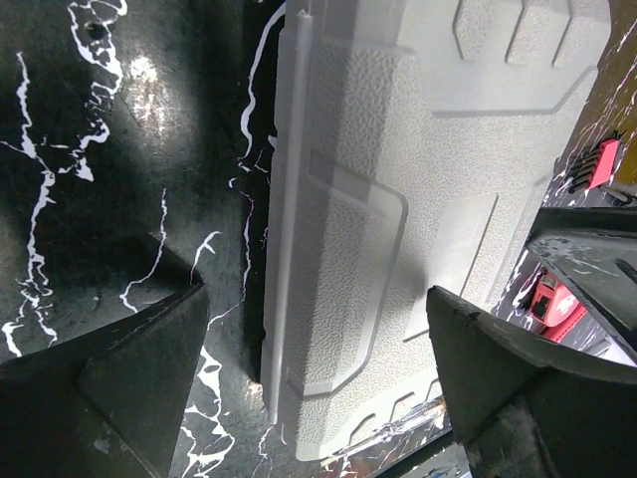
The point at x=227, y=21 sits 11.1 centimeters from the camera.
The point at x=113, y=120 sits 10.8 centimeters from the camera.
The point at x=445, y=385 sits 12.4 centimeters from the camera.
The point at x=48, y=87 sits 9.6 centimeters from the camera.
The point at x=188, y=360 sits 12.6 centimeters from the camera.
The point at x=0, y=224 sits 10.5 centimeters from the camera.
